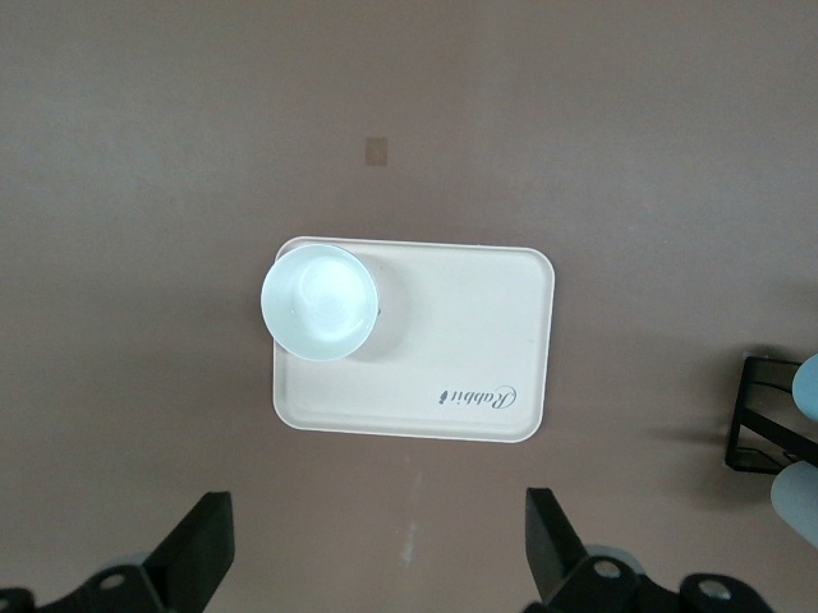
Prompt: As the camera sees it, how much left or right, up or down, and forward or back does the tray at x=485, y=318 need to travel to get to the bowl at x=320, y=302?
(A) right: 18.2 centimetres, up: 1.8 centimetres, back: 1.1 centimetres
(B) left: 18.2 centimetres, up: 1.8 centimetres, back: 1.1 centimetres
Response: (B)

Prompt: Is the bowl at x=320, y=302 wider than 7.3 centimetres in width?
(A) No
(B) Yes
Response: (B)

